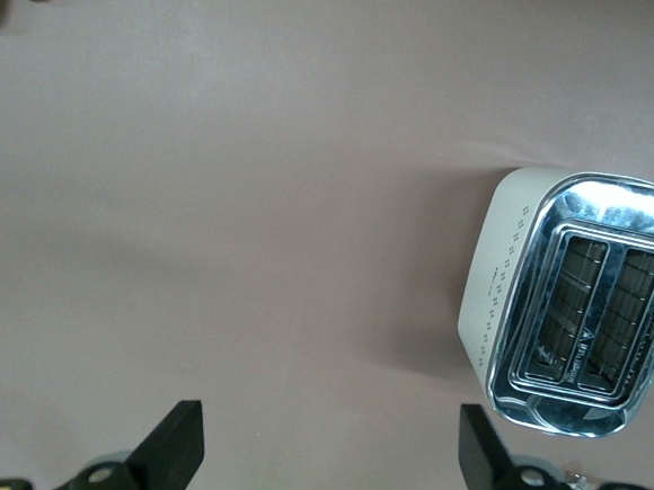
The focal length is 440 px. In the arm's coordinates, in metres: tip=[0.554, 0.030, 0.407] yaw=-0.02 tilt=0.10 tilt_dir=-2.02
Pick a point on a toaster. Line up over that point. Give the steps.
Toaster: at (584, 260)
Where the gripper would land: (364, 236)
Offset right in the image ≈ 0.207 m
Offset up in the image ≈ 0.003 m
Image right, in the arm's axes = (cos(yaw), sin(yaw)) = (cos(-0.02), sin(-0.02)) = (1.000, -0.020)
Image up, in the arm's axes = (-sin(yaw), cos(yaw)) = (0.020, 1.000)
Move = offset right · image right + offset up · image up = 0.207 · (1.000, -0.020) + 0.003 · (0.020, 1.000) = (0.207, -0.001) m
Goal = tip + move = (0.554, 0.030) + (0.207, -0.001) = (0.761, 0.029) m
Length of the move = √(0.207² + (-0.001)²) = 0.207 m
Lined up already (within 0.02 m)? 0.207 ≥ 0.02, so no
